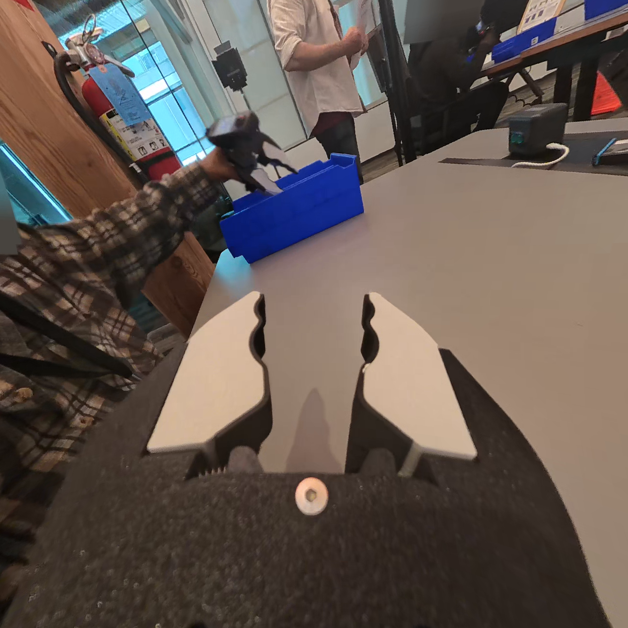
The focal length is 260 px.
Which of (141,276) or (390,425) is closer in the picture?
(390,425)

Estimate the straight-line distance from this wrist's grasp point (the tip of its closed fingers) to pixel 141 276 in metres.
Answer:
0.47

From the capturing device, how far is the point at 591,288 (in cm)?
20.3

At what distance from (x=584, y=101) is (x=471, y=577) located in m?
2.75

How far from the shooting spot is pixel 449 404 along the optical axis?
0.236 ft

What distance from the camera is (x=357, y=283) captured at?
1.116 feet

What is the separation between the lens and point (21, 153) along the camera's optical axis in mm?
584

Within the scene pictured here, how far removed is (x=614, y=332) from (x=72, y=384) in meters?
0.47

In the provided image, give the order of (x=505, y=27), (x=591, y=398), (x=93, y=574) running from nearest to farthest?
(x=93, y=574) < (x=591, y=398) < (x=505, y=27)

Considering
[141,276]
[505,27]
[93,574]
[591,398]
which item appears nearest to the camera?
[93,574]

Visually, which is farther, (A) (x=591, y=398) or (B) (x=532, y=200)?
(B) (x=532, y=200)

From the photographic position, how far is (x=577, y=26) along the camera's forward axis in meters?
1.44

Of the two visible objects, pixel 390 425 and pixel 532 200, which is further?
pixel 532 200

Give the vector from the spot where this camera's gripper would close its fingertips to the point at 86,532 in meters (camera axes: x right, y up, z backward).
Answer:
(-0.041, -0.048, 0.096)

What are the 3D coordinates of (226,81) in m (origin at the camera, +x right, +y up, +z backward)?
(-0.916, 2.438, -2.768)

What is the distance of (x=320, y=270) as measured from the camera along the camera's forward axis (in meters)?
0.41

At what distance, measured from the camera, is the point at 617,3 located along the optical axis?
137.1cm

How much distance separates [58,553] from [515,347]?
9.38 inches

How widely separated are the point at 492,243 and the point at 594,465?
0.23 m

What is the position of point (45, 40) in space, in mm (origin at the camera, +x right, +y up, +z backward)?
(-578, 589, -568)

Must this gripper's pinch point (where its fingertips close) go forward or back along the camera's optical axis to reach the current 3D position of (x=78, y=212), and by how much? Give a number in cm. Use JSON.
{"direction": "forward", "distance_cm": 50.7}

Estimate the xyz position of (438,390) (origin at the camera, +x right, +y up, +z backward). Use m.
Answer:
(0.036, -0.022, -0.076)

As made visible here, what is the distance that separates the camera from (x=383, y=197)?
565 mm

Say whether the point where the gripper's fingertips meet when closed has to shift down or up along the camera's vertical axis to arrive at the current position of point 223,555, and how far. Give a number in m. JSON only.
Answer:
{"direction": "down", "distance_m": 0.048}

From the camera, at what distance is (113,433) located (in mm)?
63

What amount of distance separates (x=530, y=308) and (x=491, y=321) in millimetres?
30

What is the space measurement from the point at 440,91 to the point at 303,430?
2596mm
